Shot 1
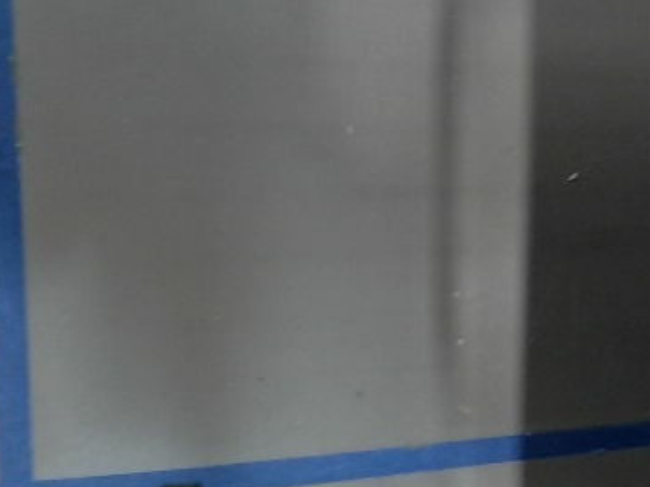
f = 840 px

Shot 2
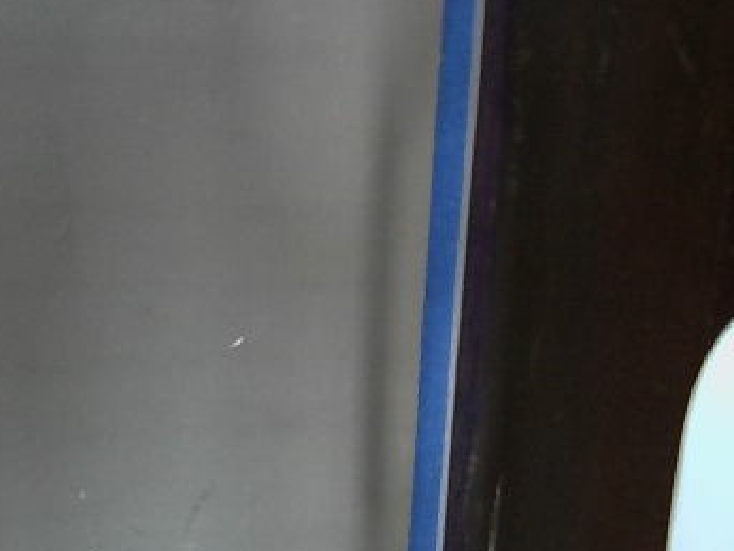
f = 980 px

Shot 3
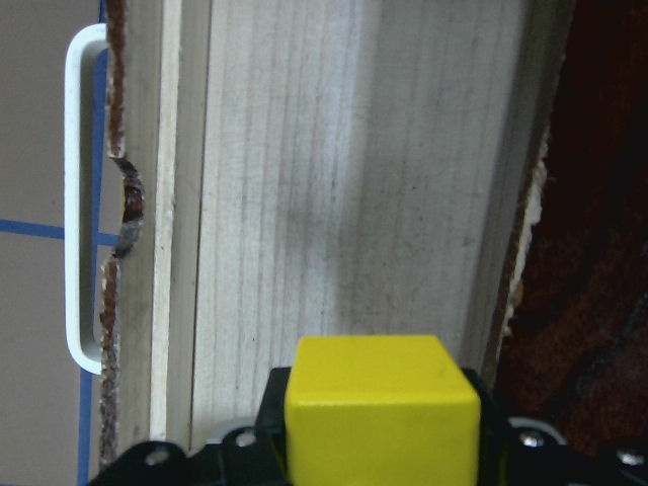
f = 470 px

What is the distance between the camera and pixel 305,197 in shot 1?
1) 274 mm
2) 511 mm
1) 274 mm
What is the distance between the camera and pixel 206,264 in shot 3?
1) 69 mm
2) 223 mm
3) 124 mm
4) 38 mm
2) 223 mm
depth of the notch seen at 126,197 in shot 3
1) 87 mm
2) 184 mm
2) 184 mm
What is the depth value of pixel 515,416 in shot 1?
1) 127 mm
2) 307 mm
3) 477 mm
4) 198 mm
2) 307 mm
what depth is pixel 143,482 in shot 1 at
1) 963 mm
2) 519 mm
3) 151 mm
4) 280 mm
4) 280 mm
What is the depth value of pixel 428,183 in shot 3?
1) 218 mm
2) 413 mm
1) 218 mm
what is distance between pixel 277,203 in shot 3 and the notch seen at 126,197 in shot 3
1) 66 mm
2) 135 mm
1) 66 mm
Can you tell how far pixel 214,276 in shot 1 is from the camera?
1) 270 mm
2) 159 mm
1) 270 mm
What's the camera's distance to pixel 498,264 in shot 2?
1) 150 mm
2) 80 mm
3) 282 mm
3) 282 mm
